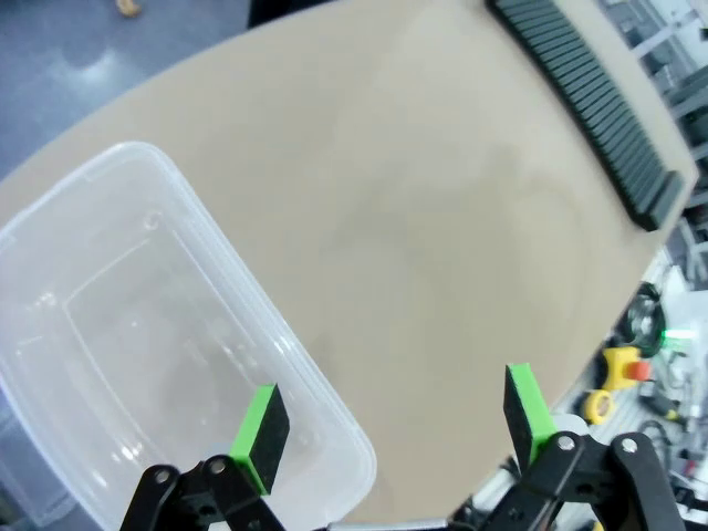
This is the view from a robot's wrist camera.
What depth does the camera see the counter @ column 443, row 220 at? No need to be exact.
44 cm, roughly.

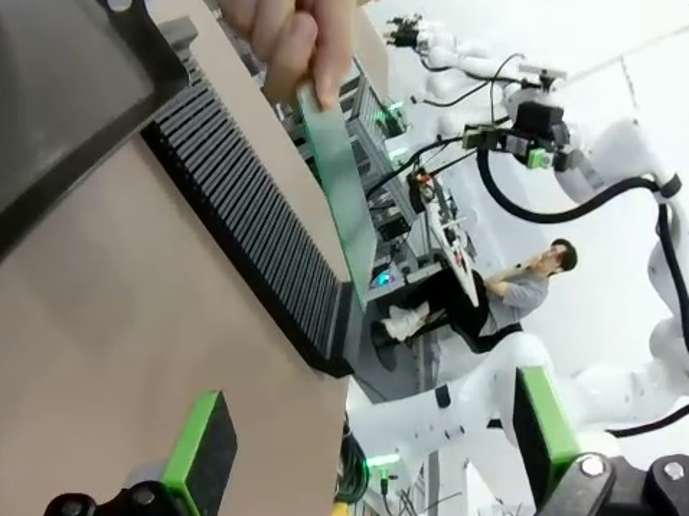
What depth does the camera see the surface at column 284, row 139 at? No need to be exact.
87 cm, roughly.

